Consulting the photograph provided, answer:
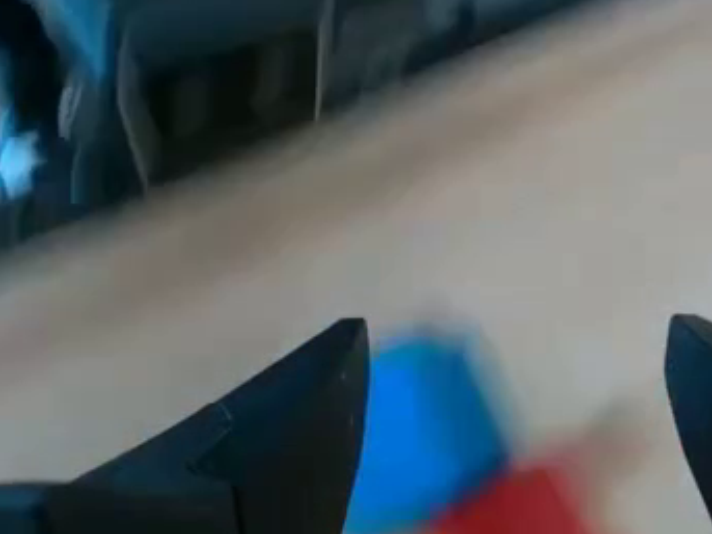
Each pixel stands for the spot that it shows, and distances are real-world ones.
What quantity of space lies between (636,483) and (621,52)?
14.2 cm

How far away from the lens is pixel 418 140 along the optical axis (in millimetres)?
191

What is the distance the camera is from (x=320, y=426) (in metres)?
0.081

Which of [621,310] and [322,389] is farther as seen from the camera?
[621,310]

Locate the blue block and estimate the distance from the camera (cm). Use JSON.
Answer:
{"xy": [416, 426], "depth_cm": 15.0}

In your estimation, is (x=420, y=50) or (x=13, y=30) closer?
(x=13, y=30)

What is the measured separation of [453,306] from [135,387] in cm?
7.6

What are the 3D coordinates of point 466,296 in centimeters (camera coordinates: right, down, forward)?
(2.9, 0.7, 17.2)

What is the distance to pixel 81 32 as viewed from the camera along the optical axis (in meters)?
0.131

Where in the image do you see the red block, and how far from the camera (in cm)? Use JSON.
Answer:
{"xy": [530, 530], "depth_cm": 14.9}

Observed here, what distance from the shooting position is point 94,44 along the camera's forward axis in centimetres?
12.8

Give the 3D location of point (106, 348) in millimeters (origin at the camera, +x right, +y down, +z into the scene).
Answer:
(-54, 18, 158)

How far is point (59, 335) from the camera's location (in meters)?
0.158

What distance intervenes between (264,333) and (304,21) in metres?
0.071

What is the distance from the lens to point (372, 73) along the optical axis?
197mm

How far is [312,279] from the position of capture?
0.556 feet

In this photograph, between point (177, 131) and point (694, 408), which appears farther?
point (177, 131)

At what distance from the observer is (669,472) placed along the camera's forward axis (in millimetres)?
158

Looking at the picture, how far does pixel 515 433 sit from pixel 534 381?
1.4 cm
